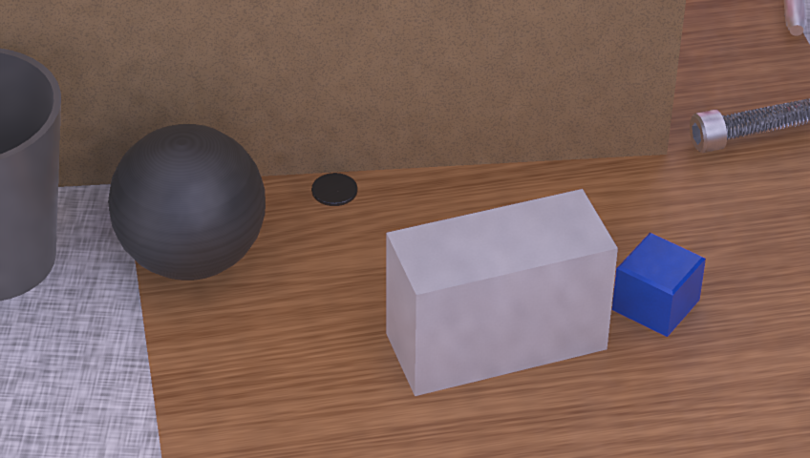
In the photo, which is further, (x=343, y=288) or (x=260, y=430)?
(x=343, y=288)

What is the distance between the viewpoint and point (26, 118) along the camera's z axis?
0.874 meters

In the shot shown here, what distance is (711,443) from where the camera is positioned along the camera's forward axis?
2.683 feet

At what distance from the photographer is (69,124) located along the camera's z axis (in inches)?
35.56

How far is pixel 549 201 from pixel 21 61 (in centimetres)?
22.9

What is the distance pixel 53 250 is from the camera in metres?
0.883

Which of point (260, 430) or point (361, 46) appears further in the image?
point (361, 46)

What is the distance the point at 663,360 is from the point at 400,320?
0.113m

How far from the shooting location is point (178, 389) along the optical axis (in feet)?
2.747

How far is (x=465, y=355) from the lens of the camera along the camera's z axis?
82.9 centimetres

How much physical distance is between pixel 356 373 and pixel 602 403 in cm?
10.2

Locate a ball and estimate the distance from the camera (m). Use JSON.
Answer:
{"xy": [186, 201], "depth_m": 0.838}

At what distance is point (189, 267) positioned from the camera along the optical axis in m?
0.853

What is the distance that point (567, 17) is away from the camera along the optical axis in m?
0.887

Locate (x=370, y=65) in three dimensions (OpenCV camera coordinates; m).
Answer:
(-0.015, -0.072, 0.895)

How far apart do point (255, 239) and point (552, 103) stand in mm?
152

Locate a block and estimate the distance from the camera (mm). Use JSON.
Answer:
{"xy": [499, 291], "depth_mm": 810}

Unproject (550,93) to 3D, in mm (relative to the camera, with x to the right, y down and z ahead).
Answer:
(65, -61, 916)
